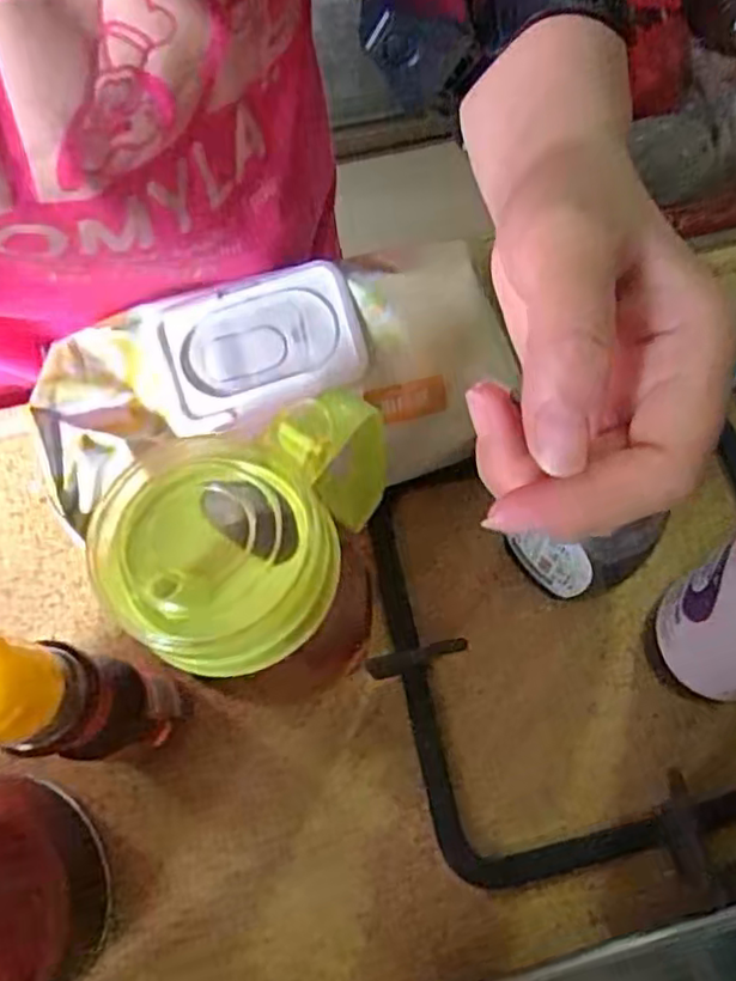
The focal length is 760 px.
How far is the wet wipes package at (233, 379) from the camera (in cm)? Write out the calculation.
Opposite edges: (35, 435), (511, 345)
Physical span ≈ 24.4 cm
Span in pixels = √((511 - 35)² + (435 - 345)²) = 484 px
Depth = focal length × physical span / span in pixels = 760 × 24.4 / 484 = 38.3 cm
